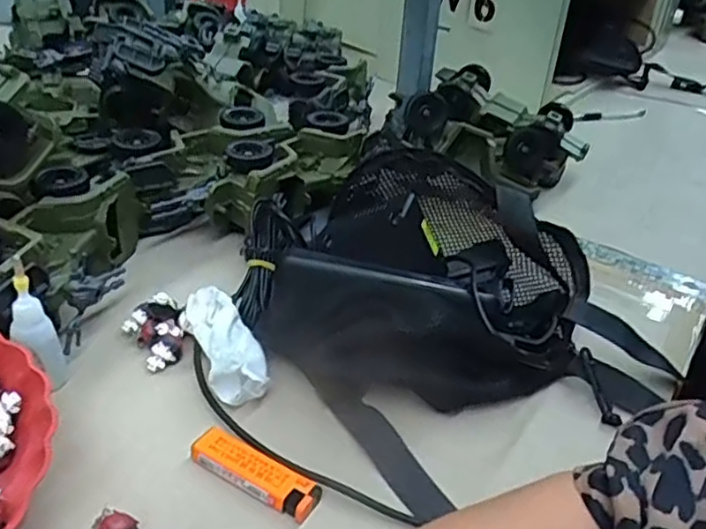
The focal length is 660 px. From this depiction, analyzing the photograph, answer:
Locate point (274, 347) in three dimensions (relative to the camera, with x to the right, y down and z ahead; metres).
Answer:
(-0.056, 0.059, 0.474)

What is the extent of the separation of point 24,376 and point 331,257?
0.687 ft

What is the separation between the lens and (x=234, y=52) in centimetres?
88.4

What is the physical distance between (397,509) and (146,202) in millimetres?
363

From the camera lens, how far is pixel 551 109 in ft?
2.605

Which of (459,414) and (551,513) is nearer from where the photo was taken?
(551,513)

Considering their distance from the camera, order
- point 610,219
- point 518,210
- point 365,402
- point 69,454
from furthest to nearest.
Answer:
point 610,219
point 518,210
point 365,402
point 69,454

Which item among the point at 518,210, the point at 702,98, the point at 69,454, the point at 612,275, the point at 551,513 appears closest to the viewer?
the point at 551,513

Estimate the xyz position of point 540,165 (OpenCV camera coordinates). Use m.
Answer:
(0.213, -0.113, 0.754)

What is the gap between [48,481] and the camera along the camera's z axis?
1.266ft

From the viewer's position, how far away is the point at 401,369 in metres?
0.445

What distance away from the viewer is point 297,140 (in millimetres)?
674

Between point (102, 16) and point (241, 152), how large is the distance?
48.4 cm

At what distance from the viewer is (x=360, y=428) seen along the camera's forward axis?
1.427 feet

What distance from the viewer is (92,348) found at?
485mm

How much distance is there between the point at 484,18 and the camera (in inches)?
40.60

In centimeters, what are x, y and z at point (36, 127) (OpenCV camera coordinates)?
(-24.7, -10.7, 51.9)

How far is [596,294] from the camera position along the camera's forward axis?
23.60 inches

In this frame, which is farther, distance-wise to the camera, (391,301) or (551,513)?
(391,301)

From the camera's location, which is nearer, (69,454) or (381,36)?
(69,454)

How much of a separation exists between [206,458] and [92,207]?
24.5 cm

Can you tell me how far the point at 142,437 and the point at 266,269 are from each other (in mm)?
156

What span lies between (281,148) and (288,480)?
0.348 metres
